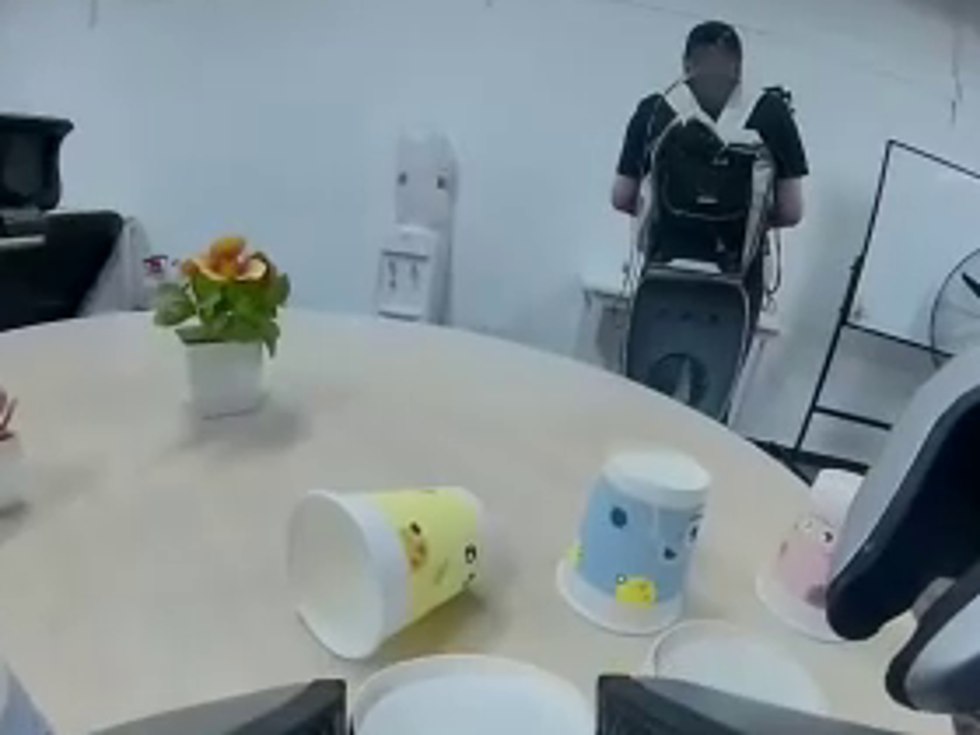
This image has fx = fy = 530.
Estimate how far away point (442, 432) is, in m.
0.472
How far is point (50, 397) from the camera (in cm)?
41.5
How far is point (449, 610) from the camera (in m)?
0.263
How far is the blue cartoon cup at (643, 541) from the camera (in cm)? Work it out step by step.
True size: about 5.6 cm
Edge pixels: (582, 528), (691, 552)
Size in pixels = sqrt((691 - 582)^2 + (552 - 528)^2) = 112 px
Distance from the camera = focal length * true size / size in pixels = 530 * 5.6 / 112 = 26.5 cm
